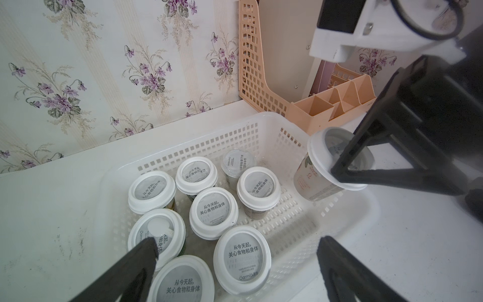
forward reach from the gripper tips to the basket at (x=289, y=221): 16.2 centimetres.
the basket at (x=289, y=221) side relative to gripper (left/right): Right.
